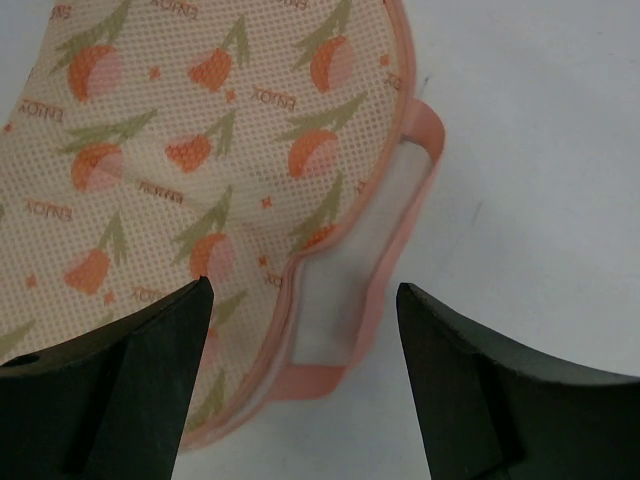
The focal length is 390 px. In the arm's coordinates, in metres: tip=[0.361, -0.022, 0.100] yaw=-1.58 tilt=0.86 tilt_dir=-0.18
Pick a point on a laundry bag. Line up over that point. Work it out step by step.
Laundry bag: at (187, 140)
Spot straight below the gripper: (287, 273)
Offset right in the image ≈ -0.049 m
Offset up in the image ≈ 0.064 m
Image right, in the arm's axes = (cos(yaw), sin(yaw)) = (cos(-1.58), sin(-1.58)) = (-0.009, -1.000)
Image up, in the arm's axes = (-sin(yaw), cos(yaw)) = (1.000, -0.009)
Move = offset right * image right + offset up * image up = -0.049 * (-0.009, -1.000) + 0.064 * (1.000, -0.009) = (0.064, 0.048) m
New position = tip + move = (0.361, -0.022) + (0.064, 0.048) = (0.425, 0.026) m
Distance to move = sqrt(0.064^2 + 0.048^2) = 0.080 m
Lined up before moving (within 0.02 m)? 0.080 >= 0.02, so no
